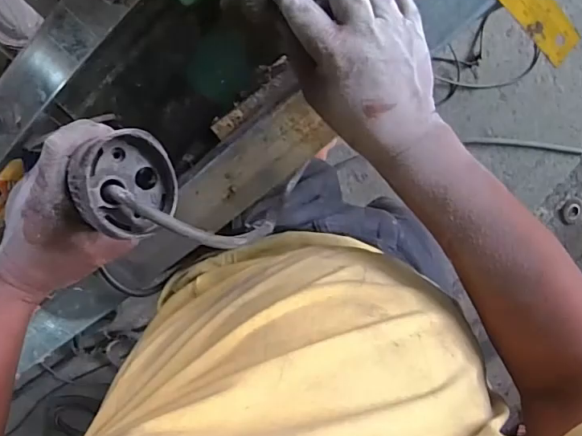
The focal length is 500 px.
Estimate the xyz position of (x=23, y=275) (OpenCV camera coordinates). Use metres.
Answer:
(-0.185, 0.042, 0.310)

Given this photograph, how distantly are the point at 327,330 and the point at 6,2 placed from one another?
44.6 centimetres

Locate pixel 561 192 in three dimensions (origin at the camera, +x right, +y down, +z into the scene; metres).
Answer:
(0.786, -0.063, 1.263)

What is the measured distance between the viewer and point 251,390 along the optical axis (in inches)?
9.52

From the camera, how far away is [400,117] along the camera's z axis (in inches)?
12.40

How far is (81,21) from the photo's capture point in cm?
34.8

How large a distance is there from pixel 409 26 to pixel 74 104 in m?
0.353

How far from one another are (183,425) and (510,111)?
45.87 inches

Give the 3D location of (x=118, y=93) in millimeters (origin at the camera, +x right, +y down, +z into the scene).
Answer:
(-172, -128, 471)

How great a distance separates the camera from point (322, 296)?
306 mm

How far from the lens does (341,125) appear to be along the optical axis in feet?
1.059

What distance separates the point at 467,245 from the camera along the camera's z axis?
317mm

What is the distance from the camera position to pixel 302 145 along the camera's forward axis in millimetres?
394

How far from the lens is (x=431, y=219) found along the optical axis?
0.327 m

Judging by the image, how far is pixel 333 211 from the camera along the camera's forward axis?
0.498 meters
